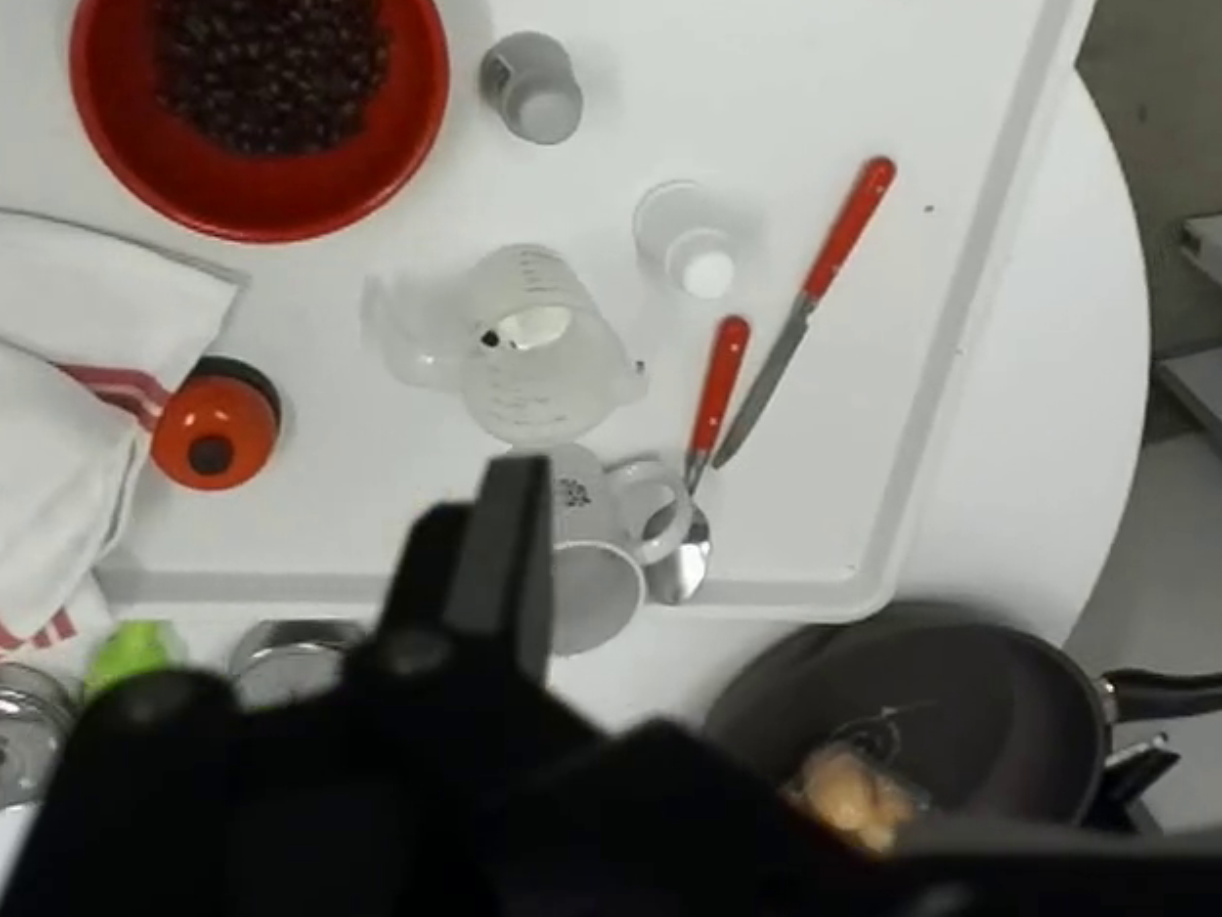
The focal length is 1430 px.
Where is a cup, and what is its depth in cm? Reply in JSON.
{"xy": [583, 517], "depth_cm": 80.2}
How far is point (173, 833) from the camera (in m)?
0.093
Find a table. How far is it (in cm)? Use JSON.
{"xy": [1054, 405], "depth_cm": 90.3}
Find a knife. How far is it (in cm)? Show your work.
Pixel: (814, 288)
Opposite edges: (719, 466), (886, 156)
Size in the image = √((886 − 719)² + (466 − 156)²) = 352 px
Real size ≈ 20.9 cm
Depth = focal length × real size / size in the image = 1430 × 20.9 / 352 = 84.9 cm
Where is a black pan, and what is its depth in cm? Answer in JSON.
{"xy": [996, 706], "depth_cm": 101.6}
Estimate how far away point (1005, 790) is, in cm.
105.4
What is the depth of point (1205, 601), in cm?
165.0
